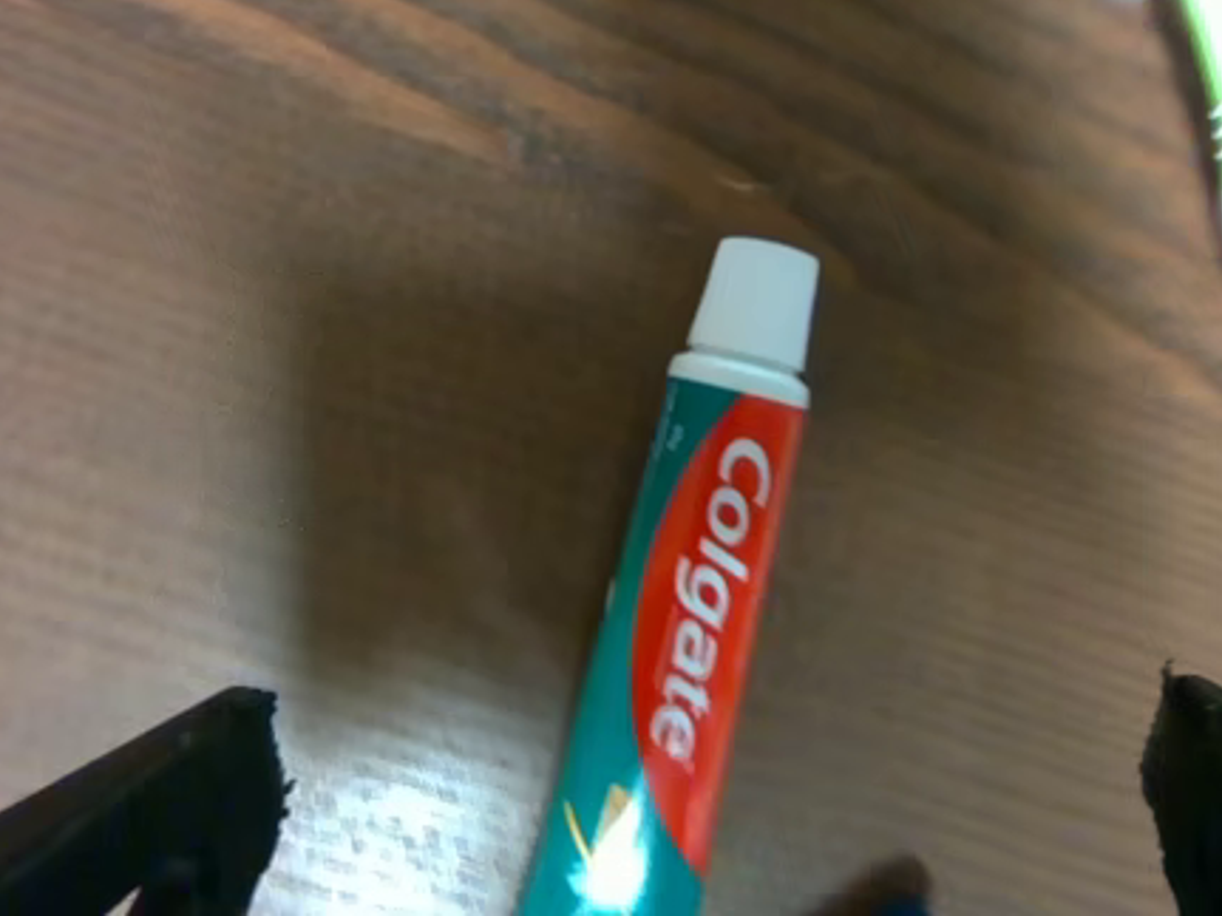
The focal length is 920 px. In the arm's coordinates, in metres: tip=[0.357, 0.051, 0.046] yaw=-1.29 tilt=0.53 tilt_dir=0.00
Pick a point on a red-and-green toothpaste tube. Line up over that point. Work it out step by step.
Red-and-green toothpaste tube: at (628, 820)
Going straight down, the gripper lands at: (647, 657)
Gap right in the picture ≈ -0.002 m
Gap up in the picture ≈ -0.023 m
Picture right, in the arm's axes = (cos(yaw), sin(yaw)) = (cos(-1.29), sin(-1.29)) = (0.277, -0.961)
Picture up, in the arm's axes = (-sin(yaw), cos(yaw)) = (0.961, 0.277)
Move = gap right * picture right + gap up * picture up = -0.002 * (0.277, -0.961) + (-0.023) * (0.961, 0.277) = (-0.023, -0.004) m
Goal = tip + move = (0.357, 0.051) + (-0.023, -0.004) = (0.334, 0.047) m
Distance to move = sqrt((-0.023)^2 + (-0.004)^2) = 0.023 m
Lined up already (within 0.02 m)? 0.023 >= 0.02, so no
